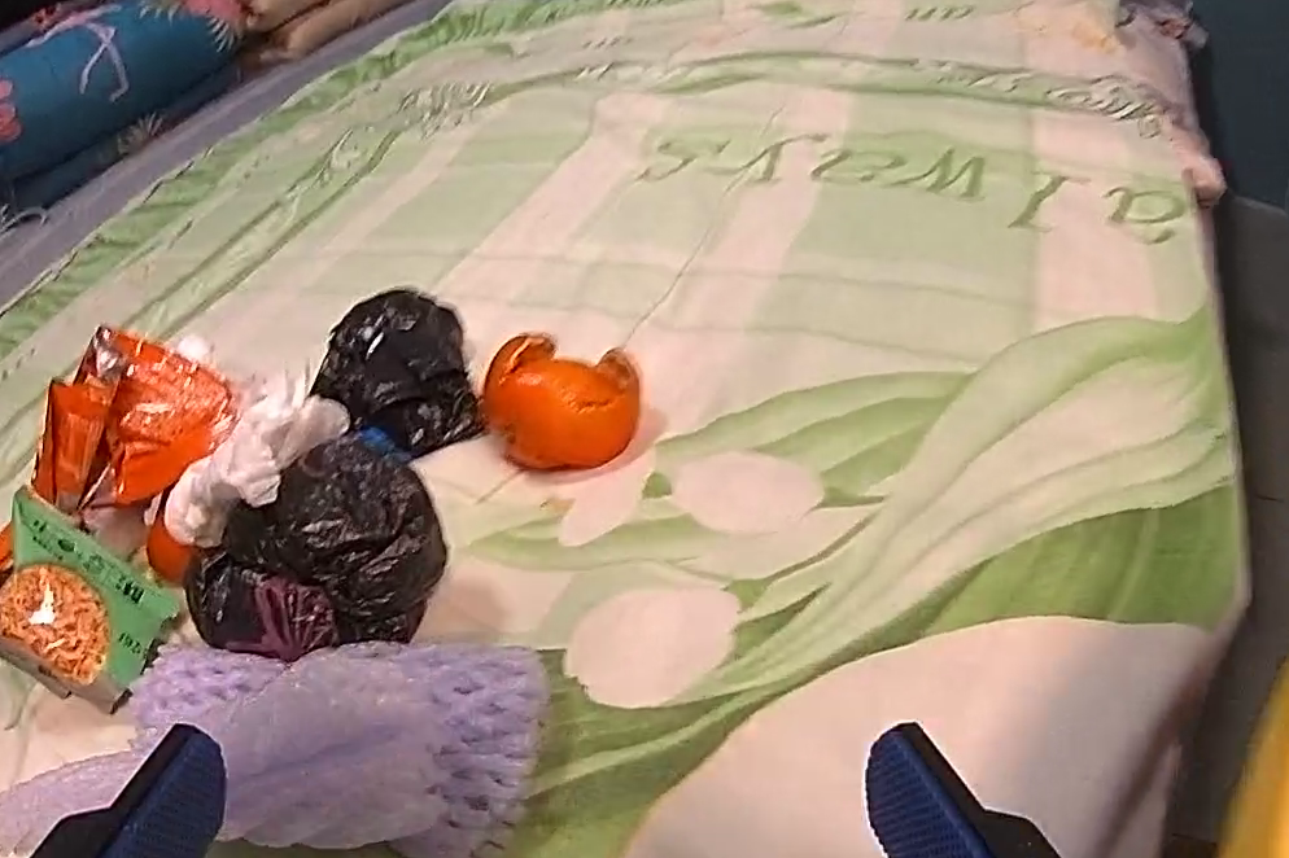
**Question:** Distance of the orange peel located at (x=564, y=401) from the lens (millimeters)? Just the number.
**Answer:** 290

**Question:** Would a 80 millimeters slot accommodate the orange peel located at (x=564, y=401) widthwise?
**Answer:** yes

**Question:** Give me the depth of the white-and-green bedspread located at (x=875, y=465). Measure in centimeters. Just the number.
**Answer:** 25.9

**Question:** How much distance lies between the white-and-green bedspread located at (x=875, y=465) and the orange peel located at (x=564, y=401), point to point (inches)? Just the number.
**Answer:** 4.5

